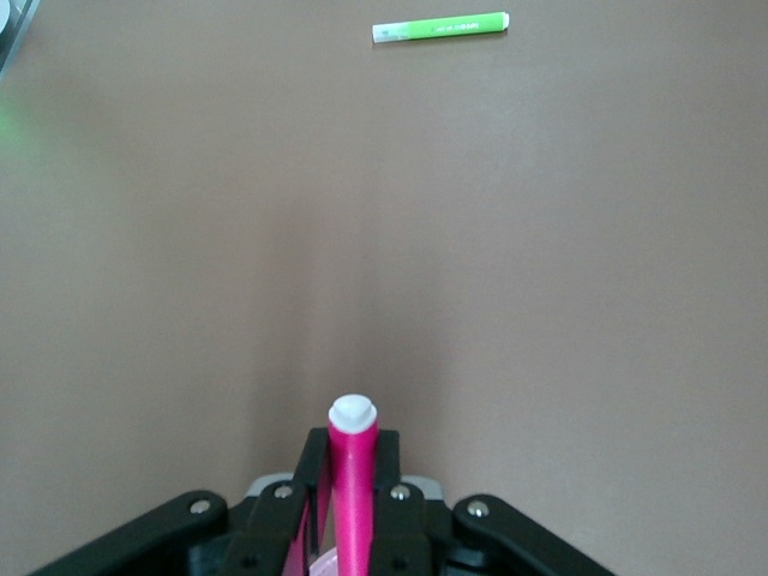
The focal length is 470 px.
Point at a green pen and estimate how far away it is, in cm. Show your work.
Pixel: (478, 23)
Edge pixels: (372, 33), (509, 21)
Span in the image = √((509 − 372)² + (33 − 21)²) = 138 px
Physical span ≈ 13.4 cm
Distance from the camera = focal length × physical span / span in the image = 470 × 13.4 / 138 = 45.6 cm
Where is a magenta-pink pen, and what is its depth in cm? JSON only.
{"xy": [353, 426], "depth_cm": 13.9}
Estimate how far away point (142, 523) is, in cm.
10.5
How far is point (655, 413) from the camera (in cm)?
30.6
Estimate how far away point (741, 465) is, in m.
0.29
